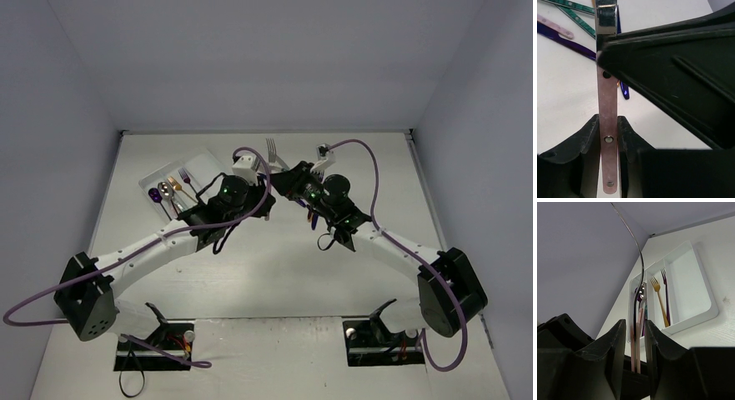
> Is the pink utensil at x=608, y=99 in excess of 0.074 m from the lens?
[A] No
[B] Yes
B
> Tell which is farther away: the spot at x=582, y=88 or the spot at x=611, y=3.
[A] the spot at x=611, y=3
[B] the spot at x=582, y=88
B
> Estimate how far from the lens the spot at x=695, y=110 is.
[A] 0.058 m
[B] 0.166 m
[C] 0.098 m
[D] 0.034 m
C
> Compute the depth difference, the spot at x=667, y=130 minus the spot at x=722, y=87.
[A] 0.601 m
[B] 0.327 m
B
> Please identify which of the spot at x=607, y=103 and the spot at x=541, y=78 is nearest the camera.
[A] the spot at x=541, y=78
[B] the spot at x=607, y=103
B
